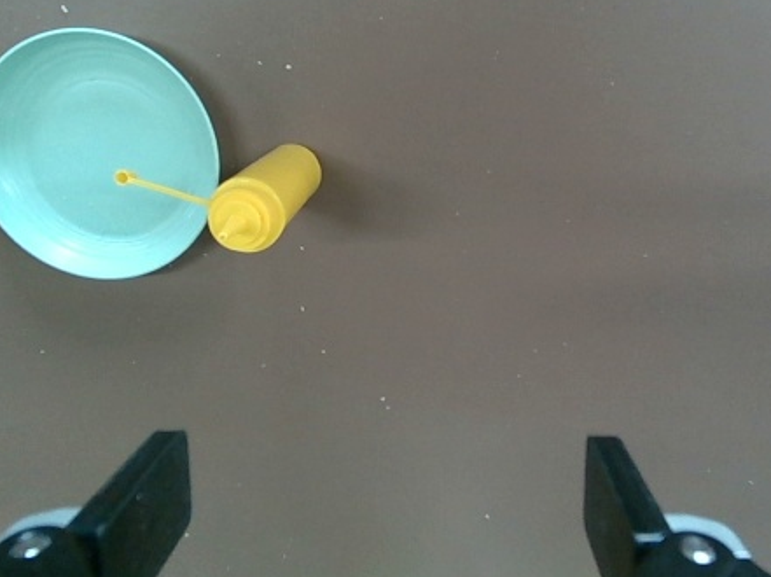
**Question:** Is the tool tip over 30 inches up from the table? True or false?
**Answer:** False.

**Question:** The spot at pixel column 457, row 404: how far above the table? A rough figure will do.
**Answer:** Approx. 0 inches.

